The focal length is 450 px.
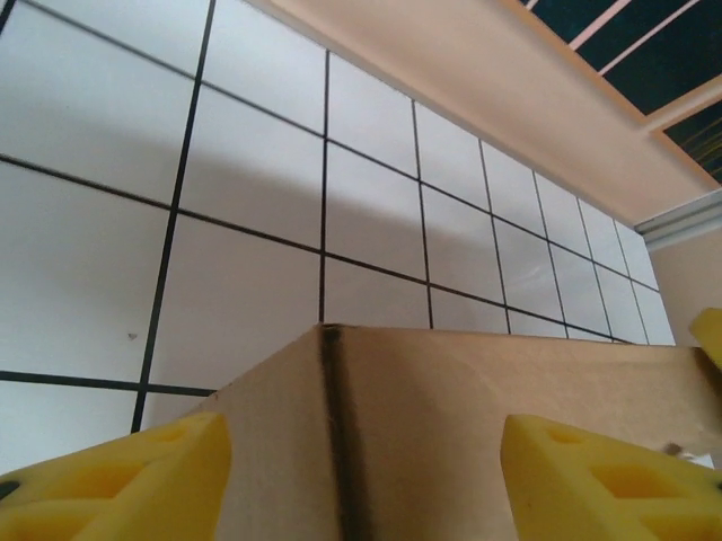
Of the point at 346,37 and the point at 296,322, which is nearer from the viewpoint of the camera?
the point at 296,322

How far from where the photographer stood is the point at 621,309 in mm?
566

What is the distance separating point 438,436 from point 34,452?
0.578 ft

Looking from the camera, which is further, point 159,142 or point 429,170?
point 429,170

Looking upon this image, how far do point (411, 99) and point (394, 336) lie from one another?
385mm

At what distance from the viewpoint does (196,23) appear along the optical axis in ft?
1.02

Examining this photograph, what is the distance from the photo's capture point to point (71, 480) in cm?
6.7

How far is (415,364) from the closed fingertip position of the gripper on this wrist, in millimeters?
22

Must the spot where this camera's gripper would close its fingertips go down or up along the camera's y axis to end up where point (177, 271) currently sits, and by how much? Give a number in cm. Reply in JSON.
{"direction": "up", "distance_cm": 3.5}

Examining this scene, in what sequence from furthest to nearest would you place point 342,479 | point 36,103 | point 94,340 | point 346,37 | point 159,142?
1. point 346,37
2. point 159,142
3. point 36,103
4. point 94,340
5. point 342,479

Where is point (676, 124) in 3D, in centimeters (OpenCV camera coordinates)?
(38.9, -18.2, 54.1)

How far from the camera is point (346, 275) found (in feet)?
1.03

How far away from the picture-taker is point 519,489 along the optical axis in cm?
8.6

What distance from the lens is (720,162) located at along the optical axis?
61.1 cm

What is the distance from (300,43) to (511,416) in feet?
1.20

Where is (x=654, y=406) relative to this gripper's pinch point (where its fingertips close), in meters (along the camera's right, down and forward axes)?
(0.115, 0.018, 0.080)

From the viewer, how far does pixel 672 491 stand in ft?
0.21

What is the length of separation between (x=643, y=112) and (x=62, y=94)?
22.73 inches

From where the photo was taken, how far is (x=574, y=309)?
0.49 m

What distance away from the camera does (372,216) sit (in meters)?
0.35

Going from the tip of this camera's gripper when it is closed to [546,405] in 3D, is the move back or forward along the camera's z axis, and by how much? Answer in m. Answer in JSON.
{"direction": "forward", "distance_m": 0.037}

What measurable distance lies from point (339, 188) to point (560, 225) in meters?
0.33

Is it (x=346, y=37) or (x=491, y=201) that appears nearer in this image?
(x=346, y=37)

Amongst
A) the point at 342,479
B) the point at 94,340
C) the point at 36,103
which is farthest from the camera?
the point at 36,103

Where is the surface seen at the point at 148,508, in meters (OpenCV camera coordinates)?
(-0.029, 0.032, 0.061)

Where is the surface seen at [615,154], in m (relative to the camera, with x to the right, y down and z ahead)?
(0.342, -0.157, 0.589)

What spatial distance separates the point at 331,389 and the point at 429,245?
29.9cm
